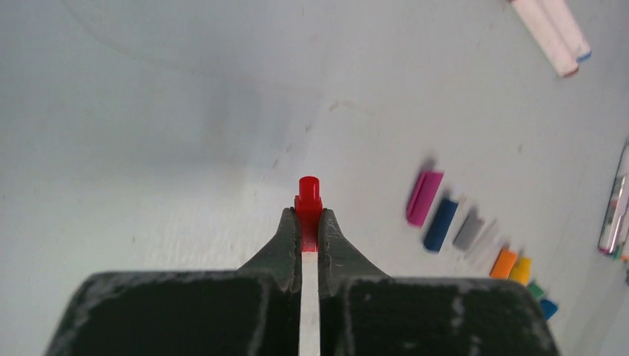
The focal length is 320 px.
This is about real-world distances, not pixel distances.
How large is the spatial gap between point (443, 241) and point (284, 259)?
0.606 ft

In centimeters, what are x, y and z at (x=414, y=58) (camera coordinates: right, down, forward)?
(6.0, -7.4, 19.5)

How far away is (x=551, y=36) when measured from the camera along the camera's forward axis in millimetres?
232

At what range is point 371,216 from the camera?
215 mm

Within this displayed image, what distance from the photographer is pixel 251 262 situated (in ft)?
0.284

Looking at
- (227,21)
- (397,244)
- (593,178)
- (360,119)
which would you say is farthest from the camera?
(593,178)

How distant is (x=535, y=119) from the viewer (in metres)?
0.260

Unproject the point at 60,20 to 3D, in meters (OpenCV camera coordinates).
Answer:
(-0.099, -0.061, 0.122)

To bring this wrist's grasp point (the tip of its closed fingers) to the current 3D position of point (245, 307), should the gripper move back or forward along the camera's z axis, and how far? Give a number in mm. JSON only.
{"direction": "back", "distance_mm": 117}

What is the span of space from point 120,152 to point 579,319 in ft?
1.776

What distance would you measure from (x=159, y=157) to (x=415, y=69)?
15.5cm

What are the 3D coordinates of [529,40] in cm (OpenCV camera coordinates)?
(15.7, -10.2, 23.2)

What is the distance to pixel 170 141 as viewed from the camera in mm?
151

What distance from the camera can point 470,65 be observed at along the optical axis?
216 millimetres

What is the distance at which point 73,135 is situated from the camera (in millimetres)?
134

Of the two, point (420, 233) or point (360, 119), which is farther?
point (420, 233)

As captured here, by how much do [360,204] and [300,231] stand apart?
101 millimetres

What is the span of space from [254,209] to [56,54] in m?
0.109

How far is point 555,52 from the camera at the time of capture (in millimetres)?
240

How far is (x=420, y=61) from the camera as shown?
0.197 metres

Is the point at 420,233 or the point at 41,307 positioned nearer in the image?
the point at 41,307

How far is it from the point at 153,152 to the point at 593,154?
38.7 cm

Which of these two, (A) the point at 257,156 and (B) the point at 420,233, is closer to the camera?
(A) the point at 257,156

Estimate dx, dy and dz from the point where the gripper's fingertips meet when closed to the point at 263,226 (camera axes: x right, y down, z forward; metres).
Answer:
(-0.028, 0.010, 0.034)

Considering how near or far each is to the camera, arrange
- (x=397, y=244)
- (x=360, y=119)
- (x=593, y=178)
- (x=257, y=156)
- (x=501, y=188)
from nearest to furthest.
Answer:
(x=257, y=156)
(x=360, y=119)
(x=397, y=244)
(x=501, y=188)
(x=593, y=178)

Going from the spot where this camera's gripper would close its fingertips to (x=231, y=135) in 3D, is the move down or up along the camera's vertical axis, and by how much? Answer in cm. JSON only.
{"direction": "up", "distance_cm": 4.0}

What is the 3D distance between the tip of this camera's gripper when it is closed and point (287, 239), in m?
0.047
